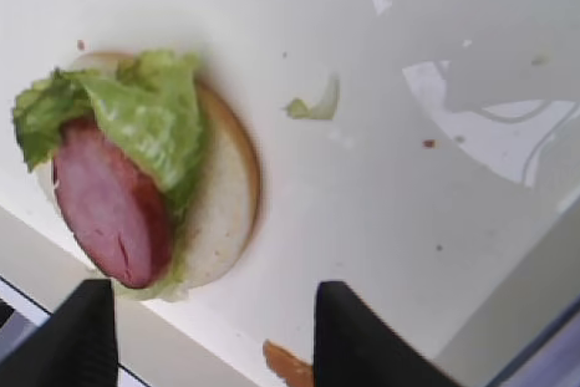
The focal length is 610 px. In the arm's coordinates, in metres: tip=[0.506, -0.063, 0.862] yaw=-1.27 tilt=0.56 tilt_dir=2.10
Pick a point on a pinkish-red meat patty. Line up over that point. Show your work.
Pinkish-red meat patty: pixel (111, 204)
Going straight down, the gripper lands at: (359, 159)
Offset right in the picture ≈ -0.065 m
Offset up in the picture ≈ -0.018 m
Picture right, in the arm's axes = (cos(yaw), sin(yaw)) = (cos(-1.27), sin(-1.27)) = (0.296, -0.955)
Picture up, in the arm's axes = (-sin(yaw), cos(yaw)) = (0.955, 0.296)
Move = offset right × picture right + offset up × picture up = -0.065 × (0.296, -0.955) + (-0.018) × (0.955, 0.296) = (-0.036, 0.057) m
Goal = tip + move = (0.506, -0.063) + (-0.036, 0.057) = (0.470, -0.006) m
Length of the move = √((-0.036)² + 0.057²) = 0.067 m
Lined up already (within 0.02 m)? 0.067 ≥ 0.02, so no
